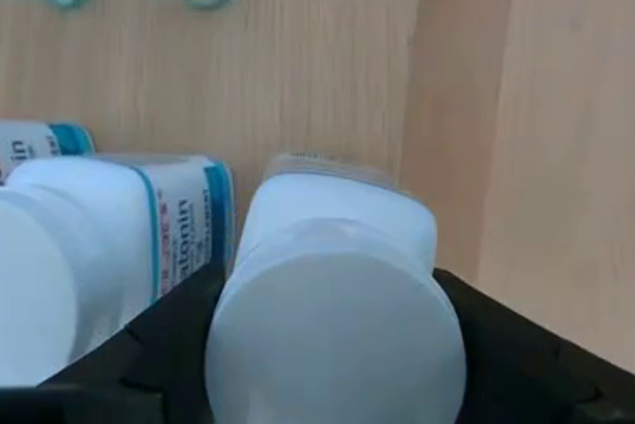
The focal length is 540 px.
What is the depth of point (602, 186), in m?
0.278
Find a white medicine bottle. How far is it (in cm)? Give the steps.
Location: (325, 347)
Endpoints: (222, 295), (466, 377)
Size in the image = √((466 - 222)² + (377 - 295)²) = 257 px
True size ≈ 3.7 cm
Distance = focal length × true size / size in the image = 540 × 3.7 / 257 = 7.8 cm
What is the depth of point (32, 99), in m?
0.185
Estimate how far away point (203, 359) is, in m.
0.078
